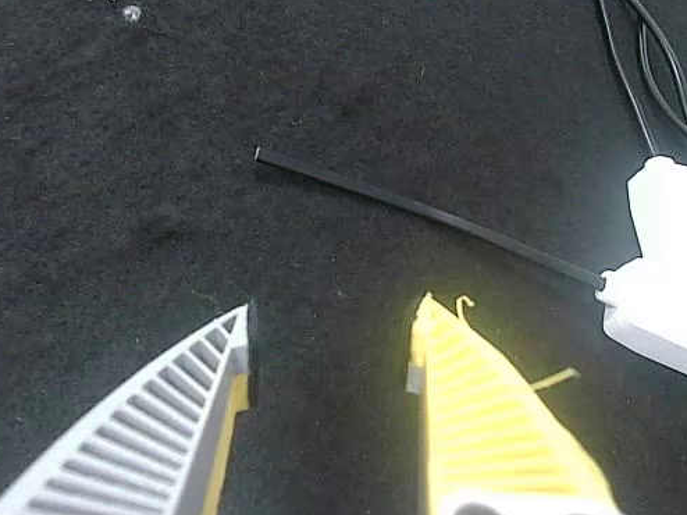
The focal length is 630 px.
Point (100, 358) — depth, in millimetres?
171 mm
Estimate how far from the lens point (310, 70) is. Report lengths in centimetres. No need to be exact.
23 cm
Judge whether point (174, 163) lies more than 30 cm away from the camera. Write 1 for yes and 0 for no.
0
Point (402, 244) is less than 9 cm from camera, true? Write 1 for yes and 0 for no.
0
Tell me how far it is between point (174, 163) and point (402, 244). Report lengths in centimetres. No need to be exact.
8 cm
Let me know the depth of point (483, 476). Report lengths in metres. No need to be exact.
0.09 m
